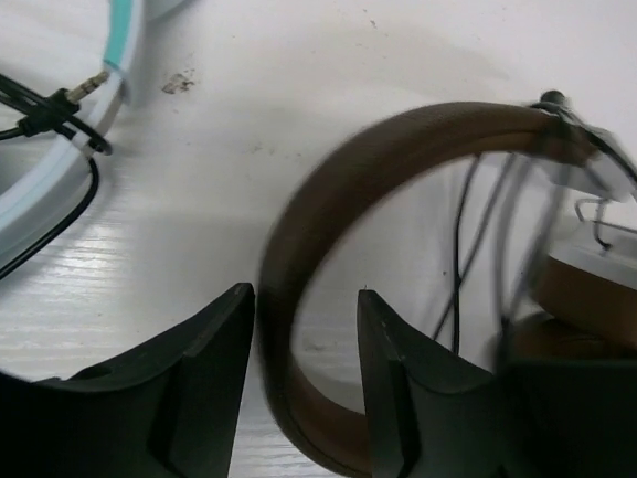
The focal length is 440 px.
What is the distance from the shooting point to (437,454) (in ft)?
0.185

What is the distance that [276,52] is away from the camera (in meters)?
0.174

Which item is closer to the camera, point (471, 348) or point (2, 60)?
point (2, 60)

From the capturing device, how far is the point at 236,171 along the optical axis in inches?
6.78

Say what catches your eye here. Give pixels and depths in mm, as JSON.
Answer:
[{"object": "headband", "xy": [280, 276], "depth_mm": 137}]

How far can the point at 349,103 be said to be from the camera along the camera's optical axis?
18.5 centimetres

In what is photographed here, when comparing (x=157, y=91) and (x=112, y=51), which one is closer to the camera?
(x=112, y=51)

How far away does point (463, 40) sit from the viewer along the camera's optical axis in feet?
0.656

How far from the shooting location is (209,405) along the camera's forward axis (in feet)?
0.326

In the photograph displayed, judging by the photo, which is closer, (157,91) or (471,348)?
(157,91)

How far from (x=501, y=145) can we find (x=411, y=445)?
11.0cm

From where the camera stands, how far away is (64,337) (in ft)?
0.514

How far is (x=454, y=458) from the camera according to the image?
5.2 centimetres

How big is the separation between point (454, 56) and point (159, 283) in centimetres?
16.2

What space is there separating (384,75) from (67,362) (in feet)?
0.560

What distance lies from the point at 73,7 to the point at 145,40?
24 millimetres

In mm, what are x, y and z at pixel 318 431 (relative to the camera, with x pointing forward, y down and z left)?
(163, 73, 0)

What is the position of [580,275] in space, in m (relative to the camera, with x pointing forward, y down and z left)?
(0.167, 0.014, -0.102)
